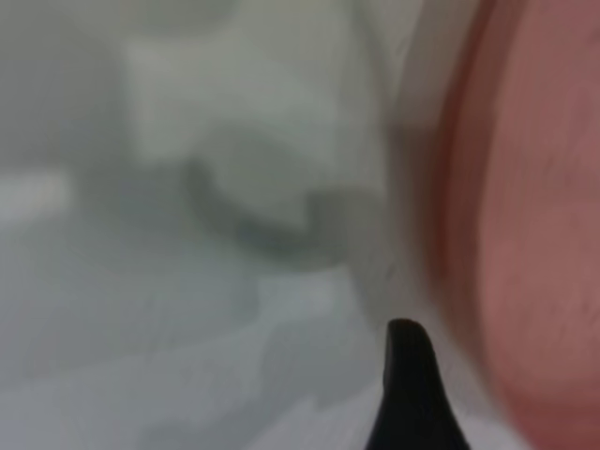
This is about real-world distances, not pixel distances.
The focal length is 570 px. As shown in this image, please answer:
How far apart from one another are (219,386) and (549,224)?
0.343 feet

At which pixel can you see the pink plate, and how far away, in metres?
(534, 235), 0.167 metres

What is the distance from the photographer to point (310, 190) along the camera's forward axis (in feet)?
0.446

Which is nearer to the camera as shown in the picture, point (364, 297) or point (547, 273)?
point (364, 297)

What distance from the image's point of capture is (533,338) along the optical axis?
0.180 metres

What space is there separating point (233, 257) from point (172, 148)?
0.028m

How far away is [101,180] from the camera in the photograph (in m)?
0.113

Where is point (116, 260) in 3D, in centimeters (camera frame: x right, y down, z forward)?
(-3.9, 0.6, 11.8)

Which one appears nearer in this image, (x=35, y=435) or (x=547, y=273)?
(x=35, y=435)

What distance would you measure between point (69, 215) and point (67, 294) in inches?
0.64

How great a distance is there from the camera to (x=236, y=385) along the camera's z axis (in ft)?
0.457

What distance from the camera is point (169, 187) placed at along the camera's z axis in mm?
119

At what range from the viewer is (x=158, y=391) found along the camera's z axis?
13.1 centimetres

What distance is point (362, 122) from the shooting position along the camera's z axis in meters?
0.138

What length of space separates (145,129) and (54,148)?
0.017 metres

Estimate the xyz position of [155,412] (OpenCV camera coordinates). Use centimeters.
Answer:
(-3.4, 4.1, 13.2)

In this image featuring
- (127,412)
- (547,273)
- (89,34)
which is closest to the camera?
(89,34)

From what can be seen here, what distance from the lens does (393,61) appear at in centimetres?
13.8
